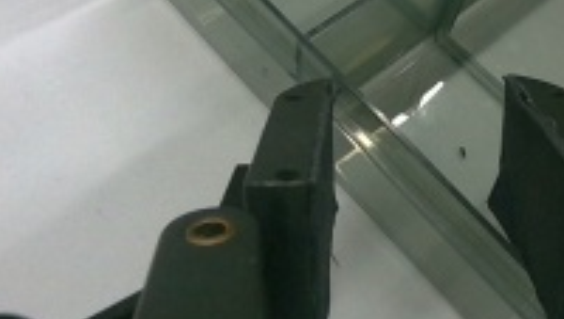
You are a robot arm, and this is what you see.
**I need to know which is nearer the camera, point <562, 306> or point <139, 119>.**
point <562, 306>

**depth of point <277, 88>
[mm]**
134 mm

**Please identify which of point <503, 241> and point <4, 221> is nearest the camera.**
point <503, 241>

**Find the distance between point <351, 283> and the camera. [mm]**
130 mm

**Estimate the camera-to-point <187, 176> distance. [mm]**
140 mm

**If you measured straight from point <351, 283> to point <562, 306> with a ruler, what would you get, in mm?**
60 mm

